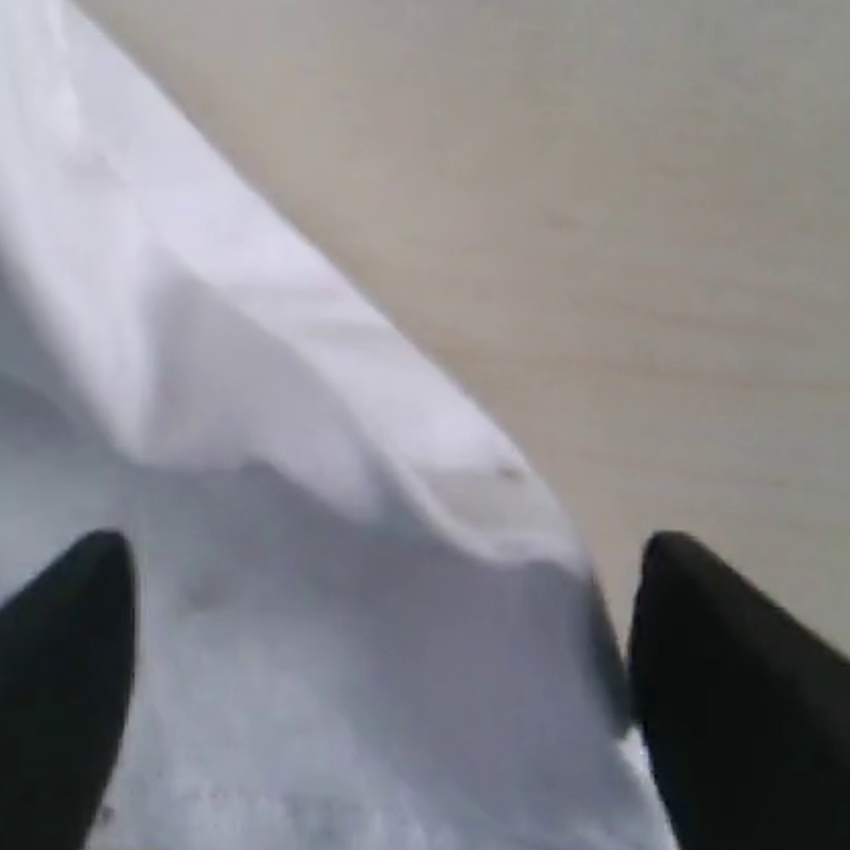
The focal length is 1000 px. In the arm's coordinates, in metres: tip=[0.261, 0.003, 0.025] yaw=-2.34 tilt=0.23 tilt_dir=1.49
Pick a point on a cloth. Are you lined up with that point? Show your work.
Cloth: at (35, 327)
Spot straight below the gripper: (415, 492)
Gap right in the image ≈ -0.053 m
Gap up in the image ≈ 0.019 m
Image right, in the arm's axes = (cos(yaw), sin(yaw)) = (cos(-2.34), sin(-2.34)) = (-0.696, -0.718)
Image up, in the arm's axes = (-sin(yaw), cos(yaw)) = (0.718, -0.696)
Move = gap right × image right + gap up × image up = -0.053 × (-0.696, -0.718) + 0.019 × (0.718, -0.696) = (0.051, 0.025) m
Target = tip + move = (0.261, 0.003) + (0.051, 0.025) = (0.312, 0.028) m
Distance to move = √(0.051² + 0.025²) = 0.057 m
Lined up (within 0.02 m)? 0.057 ≥ 0.02, so no
